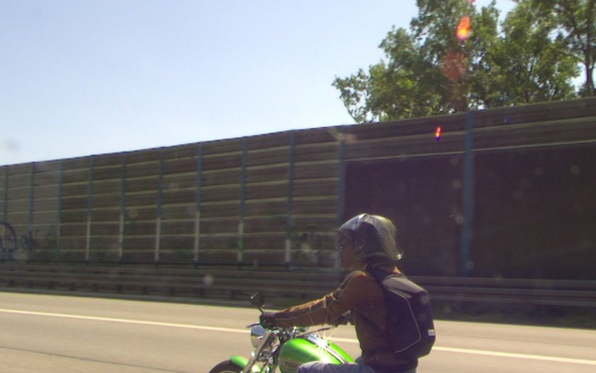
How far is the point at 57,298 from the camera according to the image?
67.4 ft

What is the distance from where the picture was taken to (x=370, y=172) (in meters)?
17.7

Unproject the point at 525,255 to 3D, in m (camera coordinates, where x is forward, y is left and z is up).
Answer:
(14.50, -5.41, -1.57)

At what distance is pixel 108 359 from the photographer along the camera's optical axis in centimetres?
904

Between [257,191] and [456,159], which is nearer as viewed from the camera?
[456,159]

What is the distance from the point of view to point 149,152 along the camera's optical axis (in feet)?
79.4

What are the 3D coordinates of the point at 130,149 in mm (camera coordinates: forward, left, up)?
(24822, 5979, 1236)

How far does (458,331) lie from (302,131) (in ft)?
54.2

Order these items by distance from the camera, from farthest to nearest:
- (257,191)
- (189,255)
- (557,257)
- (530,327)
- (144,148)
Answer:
(144,148)
(189,255)
(257,191)
(557,257)
(530,327)

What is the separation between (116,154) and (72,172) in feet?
9.04

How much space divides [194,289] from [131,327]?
9151 millimetres

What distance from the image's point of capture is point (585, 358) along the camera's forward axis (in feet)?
26.7

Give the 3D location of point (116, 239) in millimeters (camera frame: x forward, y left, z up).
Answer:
(24928, 6576, -1931)

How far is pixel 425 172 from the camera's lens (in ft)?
54.2

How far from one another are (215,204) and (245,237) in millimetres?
1798

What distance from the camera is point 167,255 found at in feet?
75.5

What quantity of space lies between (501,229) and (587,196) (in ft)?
7.27

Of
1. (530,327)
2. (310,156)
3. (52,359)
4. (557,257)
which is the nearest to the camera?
(52,359)

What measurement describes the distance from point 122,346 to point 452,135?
969 centimetres

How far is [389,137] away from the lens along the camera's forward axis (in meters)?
17.5

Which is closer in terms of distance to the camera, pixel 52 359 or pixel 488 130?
pixel 52 359

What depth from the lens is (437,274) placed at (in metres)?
3.40
